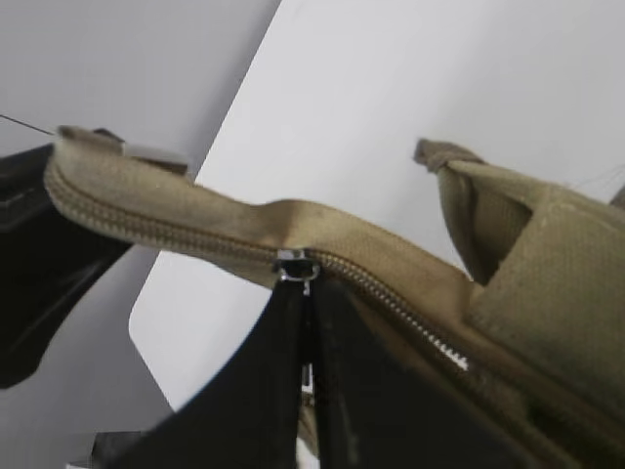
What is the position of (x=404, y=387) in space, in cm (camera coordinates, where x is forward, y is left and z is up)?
(7.3, -1.4, -2.6)

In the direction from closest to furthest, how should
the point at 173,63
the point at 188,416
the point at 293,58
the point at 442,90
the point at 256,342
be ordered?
1. the point at 188,416
2. the point at 256,342
3. the point at 442,90
4. the point at 293,58
5. the point at 173,63

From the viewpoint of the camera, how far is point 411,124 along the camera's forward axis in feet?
1.235

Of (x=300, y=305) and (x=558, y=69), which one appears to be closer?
(x=300, y=305)

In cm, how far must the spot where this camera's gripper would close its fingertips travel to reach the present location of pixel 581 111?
24.3

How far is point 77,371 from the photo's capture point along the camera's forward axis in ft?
3.216

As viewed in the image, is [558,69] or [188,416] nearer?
[188,416]

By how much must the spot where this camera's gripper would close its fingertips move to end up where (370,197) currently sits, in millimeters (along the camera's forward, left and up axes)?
(273, -47, 41)

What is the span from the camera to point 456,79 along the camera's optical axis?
35.2cm

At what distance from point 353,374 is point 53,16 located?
669mm

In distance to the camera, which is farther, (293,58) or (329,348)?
(293,58)

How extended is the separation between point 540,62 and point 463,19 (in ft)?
0.252

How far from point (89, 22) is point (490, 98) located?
0.524 m

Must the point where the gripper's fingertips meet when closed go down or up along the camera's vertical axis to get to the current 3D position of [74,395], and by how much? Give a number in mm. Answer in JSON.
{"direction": "down", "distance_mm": 348}

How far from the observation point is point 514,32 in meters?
0.324

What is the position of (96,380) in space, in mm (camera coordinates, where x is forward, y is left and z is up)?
(1017, 459, -344)

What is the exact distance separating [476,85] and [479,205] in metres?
0.219

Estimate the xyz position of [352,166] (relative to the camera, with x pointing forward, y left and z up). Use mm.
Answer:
(418, -33, 44)

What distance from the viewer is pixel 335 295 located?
105mm

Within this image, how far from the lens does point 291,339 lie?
0.088 metres

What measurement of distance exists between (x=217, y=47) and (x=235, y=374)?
27.07 inches

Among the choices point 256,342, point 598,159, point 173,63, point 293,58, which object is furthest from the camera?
point 173,63

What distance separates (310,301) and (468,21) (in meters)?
0.316

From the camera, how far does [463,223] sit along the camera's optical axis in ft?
0.501

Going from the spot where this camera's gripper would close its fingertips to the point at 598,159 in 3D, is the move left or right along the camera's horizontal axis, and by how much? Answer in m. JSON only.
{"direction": "right", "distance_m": 0.161}

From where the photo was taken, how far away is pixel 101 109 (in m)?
0.676

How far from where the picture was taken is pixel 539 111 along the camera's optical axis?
0.302 metres
